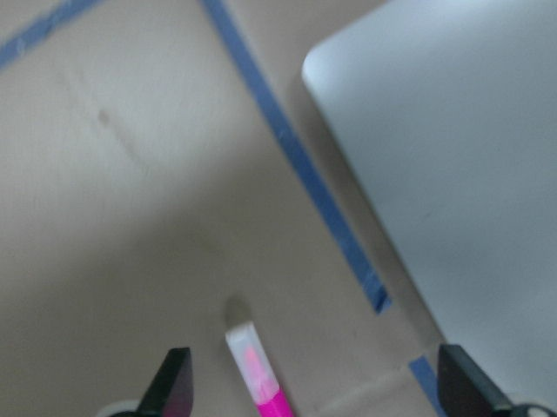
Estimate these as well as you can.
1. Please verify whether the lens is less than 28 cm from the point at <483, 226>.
Yes.
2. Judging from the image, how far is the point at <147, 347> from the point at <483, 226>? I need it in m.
approx 0.183 m
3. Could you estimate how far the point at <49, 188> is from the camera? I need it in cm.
20.9 cm.
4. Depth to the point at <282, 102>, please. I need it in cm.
20.1 cm.
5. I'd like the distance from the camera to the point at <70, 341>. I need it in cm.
Close to 21.7 cm.
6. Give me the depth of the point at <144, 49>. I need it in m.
About 0.200 m from the camera.
